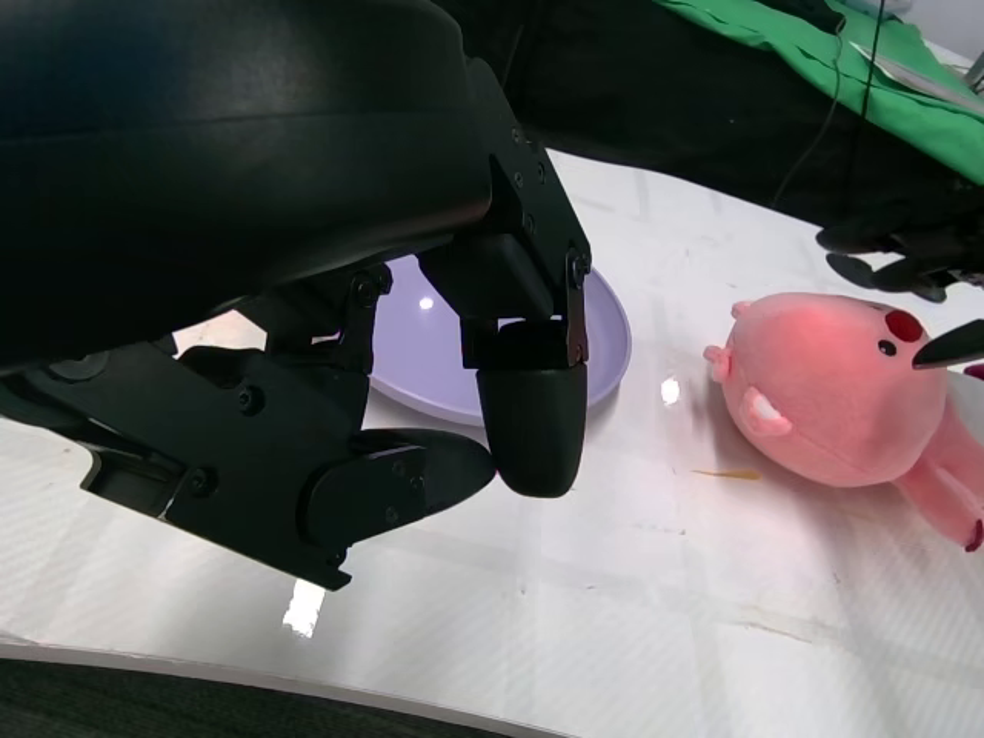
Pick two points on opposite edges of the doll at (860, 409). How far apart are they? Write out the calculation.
Actual size ≈ 10.0 cm
Endpoints: (826, 485), (904, 311)
Apparent size = √((904 - 826)² + (485 - 311)²) = 191 px
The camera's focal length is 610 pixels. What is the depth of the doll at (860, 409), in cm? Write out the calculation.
Depth = focal length × actual size / apparent size = 610 × 10.0 / 191 = 31.9 cm
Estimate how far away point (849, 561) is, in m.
0.323
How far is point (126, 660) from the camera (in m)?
0.203
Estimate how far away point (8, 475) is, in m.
0.230
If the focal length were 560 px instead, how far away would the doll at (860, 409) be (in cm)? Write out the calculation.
Depth = focal length × actual size / apparent size = 560 × 10.0 / 191 = 29.3 cm
